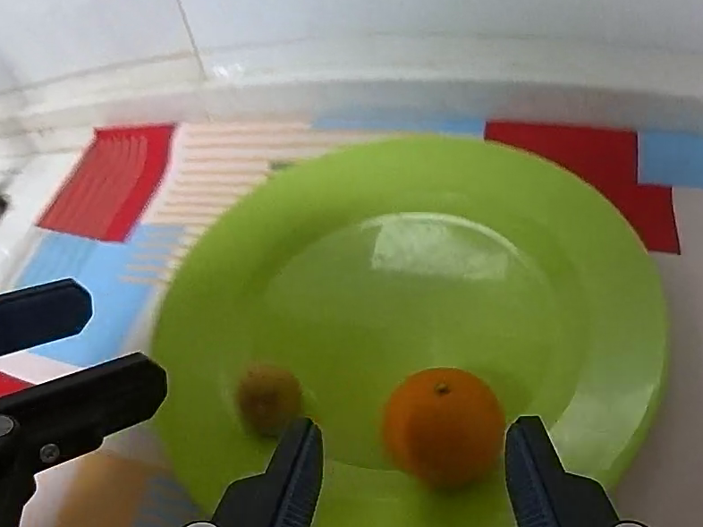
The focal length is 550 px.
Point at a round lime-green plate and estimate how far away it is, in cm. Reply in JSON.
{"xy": [377, 263], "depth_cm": 25.7}
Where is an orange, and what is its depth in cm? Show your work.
Position in the image: (442, 429)
Opposite edges: (443, 368), (443, 488)
Size in the image = 488 - 368 = 120 px
True size ≈ 4.0 cm
Depth = focal length × true size / size in the image = 550 × 4.0 / 120 = 18.3 cm
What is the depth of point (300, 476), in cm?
9.8
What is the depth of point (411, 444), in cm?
16.9
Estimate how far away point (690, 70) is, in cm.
25.9
